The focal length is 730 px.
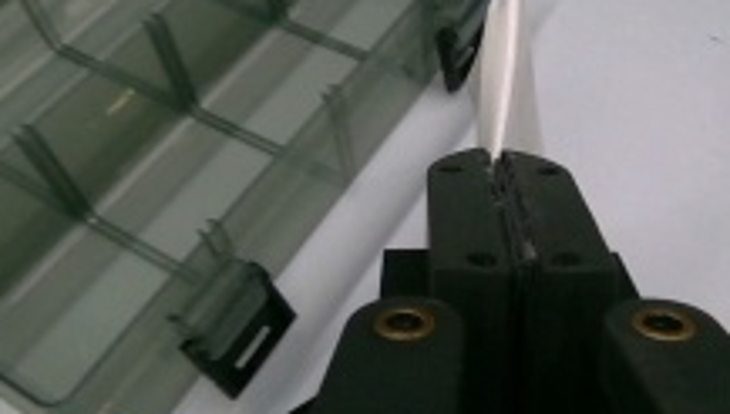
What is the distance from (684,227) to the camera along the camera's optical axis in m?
0.204

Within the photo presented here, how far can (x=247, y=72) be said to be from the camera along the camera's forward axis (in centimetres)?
25.7

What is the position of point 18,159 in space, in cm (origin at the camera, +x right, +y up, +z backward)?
(-8.8, 1.2, -19.9)

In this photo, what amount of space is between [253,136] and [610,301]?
176mm

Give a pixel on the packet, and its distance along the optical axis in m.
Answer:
(502,92), 0.122 m

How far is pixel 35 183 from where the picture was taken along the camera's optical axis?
20.7 cm

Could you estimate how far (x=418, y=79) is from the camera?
0.767 feet

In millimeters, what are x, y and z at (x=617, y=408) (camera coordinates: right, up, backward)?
(24, -19, -68)

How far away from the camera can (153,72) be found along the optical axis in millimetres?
227

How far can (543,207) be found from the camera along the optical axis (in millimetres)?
97

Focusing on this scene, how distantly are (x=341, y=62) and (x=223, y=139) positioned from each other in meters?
0.049

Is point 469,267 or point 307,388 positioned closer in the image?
point 469,267

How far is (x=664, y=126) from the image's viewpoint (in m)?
0.226

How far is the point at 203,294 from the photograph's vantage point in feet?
0.556

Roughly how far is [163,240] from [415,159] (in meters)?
0.079

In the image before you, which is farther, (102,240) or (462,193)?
(102,240)

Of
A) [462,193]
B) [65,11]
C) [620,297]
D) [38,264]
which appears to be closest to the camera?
[620,297]

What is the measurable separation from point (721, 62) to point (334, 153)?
0.458 feet
